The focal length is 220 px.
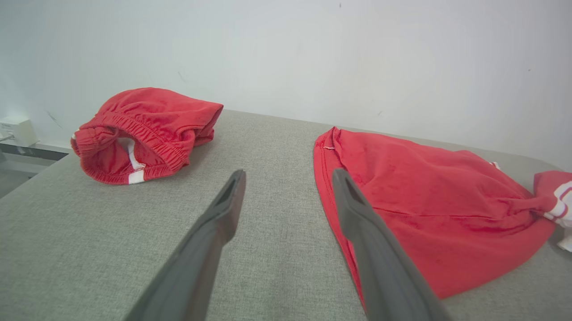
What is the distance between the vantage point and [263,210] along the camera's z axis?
0.24 m

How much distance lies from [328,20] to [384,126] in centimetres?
34.5

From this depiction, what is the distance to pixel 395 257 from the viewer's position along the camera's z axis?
0.06m

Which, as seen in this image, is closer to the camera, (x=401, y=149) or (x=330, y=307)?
(x=330, y=307)

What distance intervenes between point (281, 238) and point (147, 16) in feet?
2.24

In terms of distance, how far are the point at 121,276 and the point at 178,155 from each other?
121 mm

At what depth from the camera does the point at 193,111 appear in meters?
0.25

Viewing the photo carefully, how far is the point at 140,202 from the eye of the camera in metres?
0.23

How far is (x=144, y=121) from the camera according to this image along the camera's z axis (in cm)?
23.4

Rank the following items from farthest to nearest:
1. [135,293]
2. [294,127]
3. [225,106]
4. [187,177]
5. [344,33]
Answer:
1. [225,106]
2. [344,33]
3. [294,127]
4. [187,177]
5. [135,293]

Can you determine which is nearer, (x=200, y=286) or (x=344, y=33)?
(x=200, y=286)

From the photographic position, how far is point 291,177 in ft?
0.95

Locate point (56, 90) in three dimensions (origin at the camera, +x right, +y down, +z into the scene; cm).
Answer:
(-74.9, -25.6, 65.8)

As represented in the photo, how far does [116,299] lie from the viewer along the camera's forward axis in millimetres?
163

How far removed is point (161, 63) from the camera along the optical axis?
23.88 inches

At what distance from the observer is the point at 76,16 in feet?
1.80

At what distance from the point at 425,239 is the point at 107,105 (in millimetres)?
391

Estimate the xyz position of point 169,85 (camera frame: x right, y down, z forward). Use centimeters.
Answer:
(-35.1, -25.0, 63.7)

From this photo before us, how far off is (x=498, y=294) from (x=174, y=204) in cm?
34.6

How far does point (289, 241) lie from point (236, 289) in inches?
2.57

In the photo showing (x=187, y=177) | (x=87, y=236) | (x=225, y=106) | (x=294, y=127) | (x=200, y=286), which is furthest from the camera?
(x=225, y=106)

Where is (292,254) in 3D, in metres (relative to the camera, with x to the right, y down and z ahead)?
(0.006, 0.083, 0.207)

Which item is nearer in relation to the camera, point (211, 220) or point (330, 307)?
point (211, 220)
